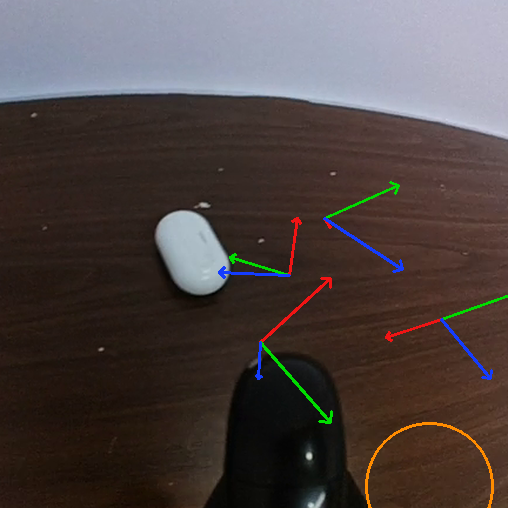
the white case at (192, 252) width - 0.040 m
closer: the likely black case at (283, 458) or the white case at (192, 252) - the likely black case
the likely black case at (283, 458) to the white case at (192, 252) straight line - 0.201 m
